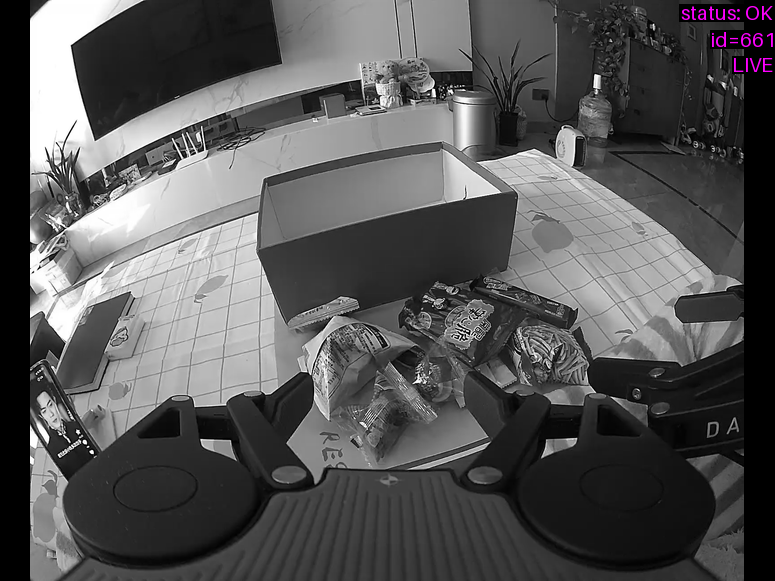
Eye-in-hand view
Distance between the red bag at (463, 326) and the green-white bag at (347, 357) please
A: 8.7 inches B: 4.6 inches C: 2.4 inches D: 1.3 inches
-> B: 4.6 inches
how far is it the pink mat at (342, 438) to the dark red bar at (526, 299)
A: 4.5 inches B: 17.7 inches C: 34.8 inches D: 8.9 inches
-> D: 8.9 inches
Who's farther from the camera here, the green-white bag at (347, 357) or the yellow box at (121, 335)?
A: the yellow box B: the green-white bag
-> A: the yellow box
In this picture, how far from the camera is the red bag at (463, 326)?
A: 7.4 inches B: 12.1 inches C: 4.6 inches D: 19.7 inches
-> B: 12.1 inches
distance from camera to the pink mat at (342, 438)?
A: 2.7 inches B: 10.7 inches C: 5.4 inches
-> B: 10.7 inches
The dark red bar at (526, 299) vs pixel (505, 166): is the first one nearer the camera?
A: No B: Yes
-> B: Yes
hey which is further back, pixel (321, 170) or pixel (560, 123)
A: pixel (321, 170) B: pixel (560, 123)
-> B: pixel (560, 123)
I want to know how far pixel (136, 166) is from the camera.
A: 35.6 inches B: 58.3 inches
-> B: 58.3 inches
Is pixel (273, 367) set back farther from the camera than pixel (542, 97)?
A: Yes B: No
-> B: No
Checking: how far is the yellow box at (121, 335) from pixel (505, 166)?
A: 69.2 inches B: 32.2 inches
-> B: 32.2 inches
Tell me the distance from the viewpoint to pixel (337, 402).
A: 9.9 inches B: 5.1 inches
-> A: 9.9 inches
